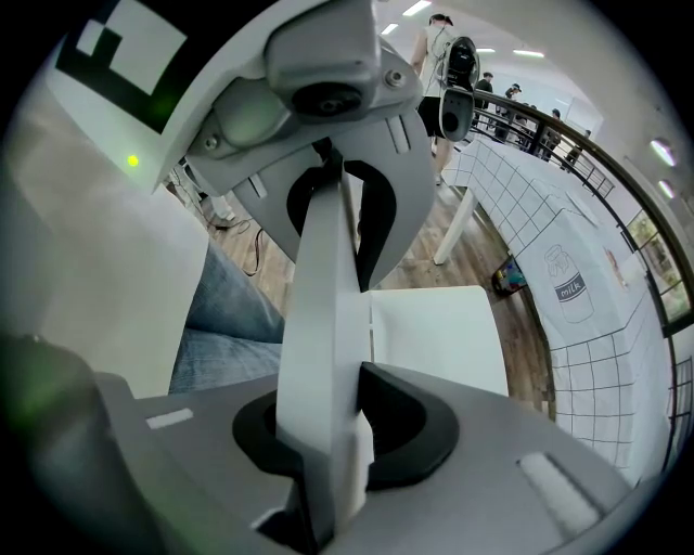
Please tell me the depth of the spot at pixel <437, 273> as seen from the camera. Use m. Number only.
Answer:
0.936
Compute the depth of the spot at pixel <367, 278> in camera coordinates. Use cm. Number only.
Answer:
11.3
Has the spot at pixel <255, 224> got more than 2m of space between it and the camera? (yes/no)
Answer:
no
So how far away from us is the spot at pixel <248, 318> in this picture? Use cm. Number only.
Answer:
35.8
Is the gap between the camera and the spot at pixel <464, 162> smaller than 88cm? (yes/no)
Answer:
yes
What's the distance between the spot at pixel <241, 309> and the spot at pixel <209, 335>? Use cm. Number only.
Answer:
10.5
